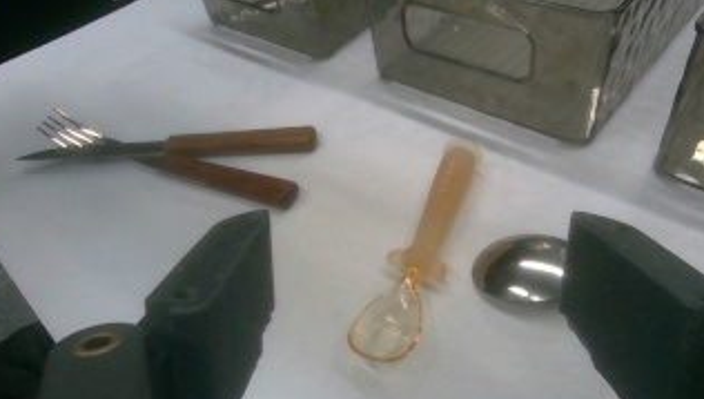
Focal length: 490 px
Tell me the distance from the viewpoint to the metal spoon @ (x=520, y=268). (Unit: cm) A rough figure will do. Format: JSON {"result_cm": 21}
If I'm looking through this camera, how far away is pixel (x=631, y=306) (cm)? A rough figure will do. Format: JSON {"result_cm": 7}
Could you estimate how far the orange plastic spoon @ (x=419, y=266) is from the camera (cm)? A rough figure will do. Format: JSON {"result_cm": 21}
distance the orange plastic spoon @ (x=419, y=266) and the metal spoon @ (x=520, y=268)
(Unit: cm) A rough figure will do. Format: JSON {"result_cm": 4}
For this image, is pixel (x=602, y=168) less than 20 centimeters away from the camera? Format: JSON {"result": false}
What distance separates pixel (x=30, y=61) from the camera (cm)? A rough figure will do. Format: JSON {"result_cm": 46}
